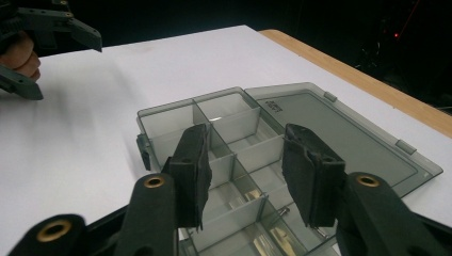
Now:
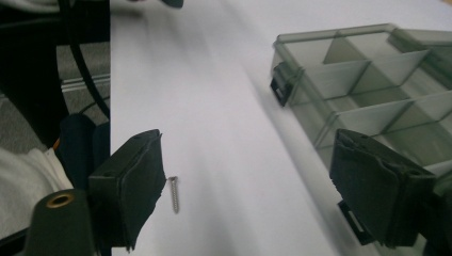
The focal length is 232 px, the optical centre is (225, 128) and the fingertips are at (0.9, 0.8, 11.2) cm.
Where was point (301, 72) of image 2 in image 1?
[149, 143]
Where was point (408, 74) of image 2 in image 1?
[256, 125]
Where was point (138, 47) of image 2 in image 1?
[21, 129]
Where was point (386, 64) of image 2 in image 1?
[230, 122]
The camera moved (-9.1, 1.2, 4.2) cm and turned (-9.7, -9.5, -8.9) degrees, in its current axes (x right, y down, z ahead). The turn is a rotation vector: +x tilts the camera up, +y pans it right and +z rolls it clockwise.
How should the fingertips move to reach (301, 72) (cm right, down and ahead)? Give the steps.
Match in image 1: (149, 143)
Lens distortion: small
Without the rotation = (149, 143) rotated by (9.7, 9.5, 8.9) degrees = (191, 95)
Parallax in x = 191 - 301 = -110 px
Pixels from centre = 191 - 225 = -34 px
Depth = (focal length * move right - pixels from centre * move ahead) / parallax = (232 * (-9.1) - (-34) * 4.2) / (-110) = (-2111.2 - (-142.8)) / (-110) = -1968.4 / (-110) = 17.9 cm
Right of the camera = (x - centre x) * depth / focal length = (301 - 225) * 17.9 / 232 = 5.9 cm
Down from the camera = (y - centre y) * depth / focal length = (72 - 128) * 17.9 / 232 = -4.3 cm
From the fingertips = (right, down, depth) - fingertips = (5.9, -4.3, 17.9) - (0.9, 0.8, 11.2) = (5.0, -5.1, 6.7) cm
Between the fingers? no
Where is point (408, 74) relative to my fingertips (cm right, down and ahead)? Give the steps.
Match in image 1: (256, 125)
Lens distortion: small
Without the rotation = (256, 125) rotated by (9.7, 9.5, 8.9) degrees = (300, 93)
Parallax in x = 300 - 408 = -108 px
Pixels from centre = 300 - 225 = 75 px
Depth = (focal length * move right - pixels from centre * move ahead) / parallax = (232 * (-9.1) - 75 * 4.2) / (-108) = (-2111.2 - 315) / (-108) = -2426.2 / (-108) = 22.5 cm
Right of the camera ≈ 18.0 cm
Down from the camera ≈ -5.3 cm
From the fingertips = (right, down, depth) - fingertips = (18.0, -5.3, 22.5) - (0.9, 0.8, 11.2) = (17.1, -6.1, 11.3) cm
Between the fingers? no
